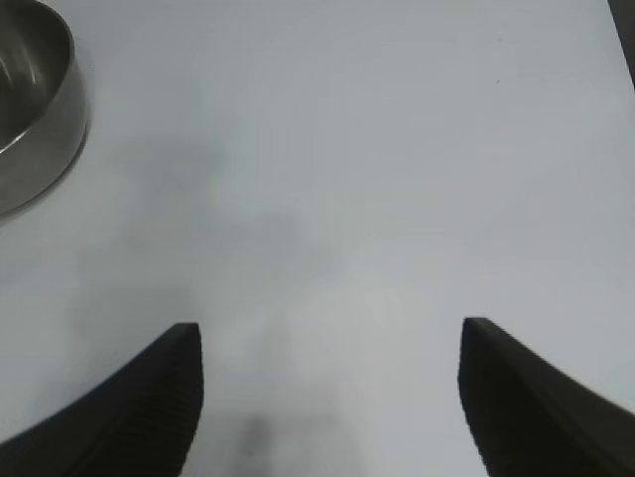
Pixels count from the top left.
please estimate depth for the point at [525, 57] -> approximately 19.2 in
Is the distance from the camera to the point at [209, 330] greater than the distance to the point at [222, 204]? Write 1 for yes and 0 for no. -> 0
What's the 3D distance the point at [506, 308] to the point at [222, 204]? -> approximately 8.7 in
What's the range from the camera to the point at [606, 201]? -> approximately 15.8 in
